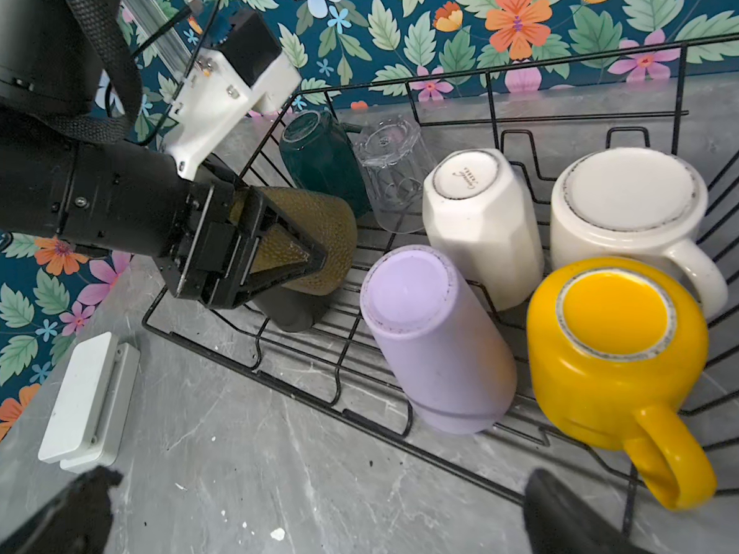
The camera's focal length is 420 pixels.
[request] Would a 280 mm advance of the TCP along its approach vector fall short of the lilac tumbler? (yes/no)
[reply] no
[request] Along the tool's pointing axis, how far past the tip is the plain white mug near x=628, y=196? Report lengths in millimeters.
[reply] approx. 190 mm
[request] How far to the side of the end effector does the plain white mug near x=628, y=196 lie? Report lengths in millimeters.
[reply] right by 205 mm
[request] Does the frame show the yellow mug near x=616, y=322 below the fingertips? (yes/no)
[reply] no
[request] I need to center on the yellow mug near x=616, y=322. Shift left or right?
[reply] right
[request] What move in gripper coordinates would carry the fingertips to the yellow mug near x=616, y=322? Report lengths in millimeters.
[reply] right by 158 mm, down by 40 mm and forward by 113 mm
